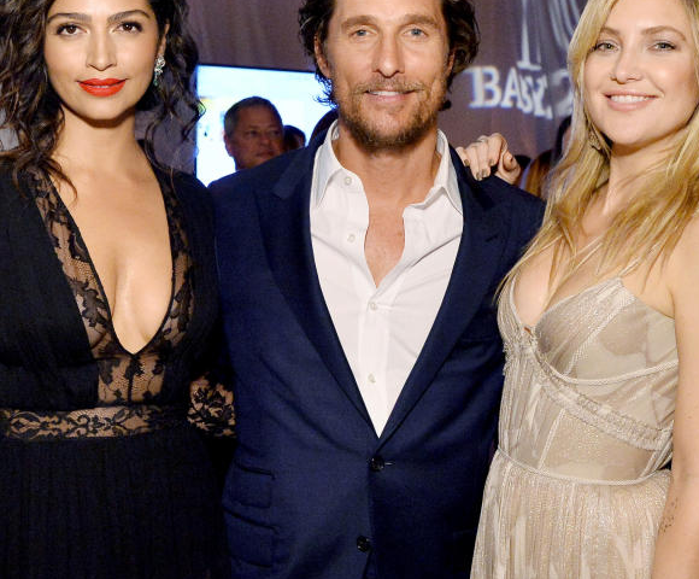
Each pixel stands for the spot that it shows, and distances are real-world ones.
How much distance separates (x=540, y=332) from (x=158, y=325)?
62 cm

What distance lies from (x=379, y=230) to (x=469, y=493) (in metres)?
0.49

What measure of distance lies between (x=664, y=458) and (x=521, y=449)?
223 mm

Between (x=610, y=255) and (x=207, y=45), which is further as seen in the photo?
(x=207, y=45)

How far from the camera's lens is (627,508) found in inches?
67.7

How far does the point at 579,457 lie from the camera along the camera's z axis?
68.7 inches

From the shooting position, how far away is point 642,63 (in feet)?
5.90

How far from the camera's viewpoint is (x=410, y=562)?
1.83m

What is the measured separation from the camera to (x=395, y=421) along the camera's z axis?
1.81m

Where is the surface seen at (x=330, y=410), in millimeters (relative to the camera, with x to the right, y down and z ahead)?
(-30, 197, 1810)

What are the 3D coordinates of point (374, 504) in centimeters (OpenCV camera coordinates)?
(4, 35, 180)

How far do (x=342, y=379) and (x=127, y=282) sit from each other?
39cm

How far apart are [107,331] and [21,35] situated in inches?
20.5

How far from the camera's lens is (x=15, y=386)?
5.71 ft

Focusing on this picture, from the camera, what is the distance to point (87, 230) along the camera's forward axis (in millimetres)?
1826

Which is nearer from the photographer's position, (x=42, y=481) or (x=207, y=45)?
(x=42, y=481)

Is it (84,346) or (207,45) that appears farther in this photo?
(207,45)

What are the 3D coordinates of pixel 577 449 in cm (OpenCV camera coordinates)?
(36, 25, 174)

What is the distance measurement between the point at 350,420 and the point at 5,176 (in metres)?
0.68

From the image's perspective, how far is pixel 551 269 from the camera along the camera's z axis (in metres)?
1.88

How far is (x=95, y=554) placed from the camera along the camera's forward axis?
1752 millimetres
